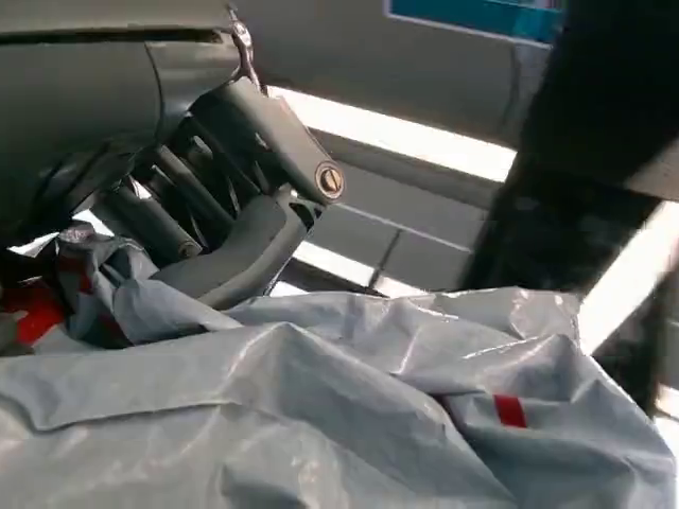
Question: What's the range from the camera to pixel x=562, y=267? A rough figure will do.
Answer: It's roughly 33 centimetres from the lens.

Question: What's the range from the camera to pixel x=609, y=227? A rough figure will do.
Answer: It's roughly 34 centimetres from the lens.

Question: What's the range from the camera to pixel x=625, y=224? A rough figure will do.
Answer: It's roughly 34 centimetres from the lens.

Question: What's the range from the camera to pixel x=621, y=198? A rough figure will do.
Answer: It's roughly 35 centimetres from the lens.

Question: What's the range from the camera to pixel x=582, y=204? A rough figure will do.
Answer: It's roughly 35 centimetres from the lens.

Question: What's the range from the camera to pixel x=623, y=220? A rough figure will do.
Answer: It's roughly 34 centimetres from the lens.

